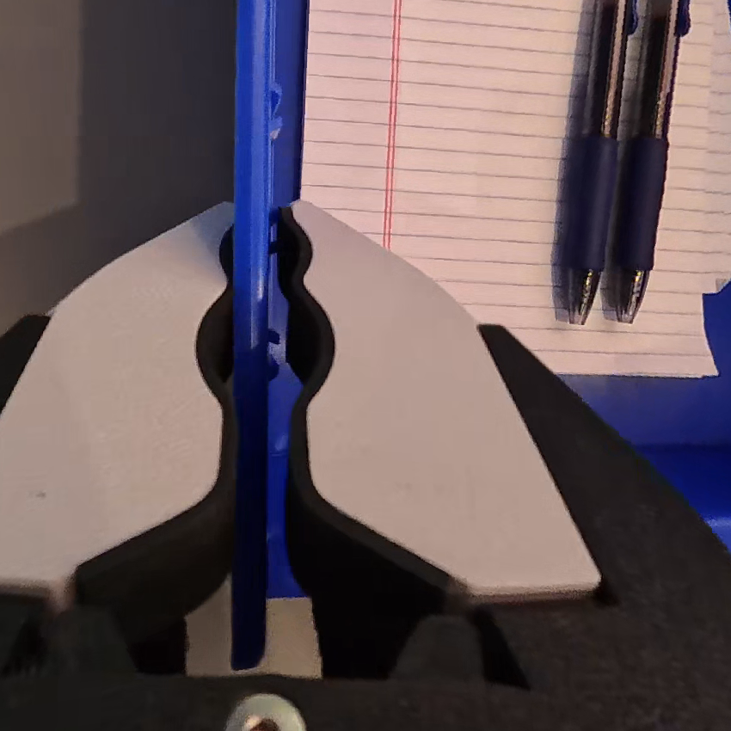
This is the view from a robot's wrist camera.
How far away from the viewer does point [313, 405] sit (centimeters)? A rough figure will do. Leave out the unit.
8
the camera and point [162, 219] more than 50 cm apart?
No
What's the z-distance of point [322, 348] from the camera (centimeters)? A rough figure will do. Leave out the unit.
10
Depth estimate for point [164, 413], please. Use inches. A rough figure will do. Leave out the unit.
3
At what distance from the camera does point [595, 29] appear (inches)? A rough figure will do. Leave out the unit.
8
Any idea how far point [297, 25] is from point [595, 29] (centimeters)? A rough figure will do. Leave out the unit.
9
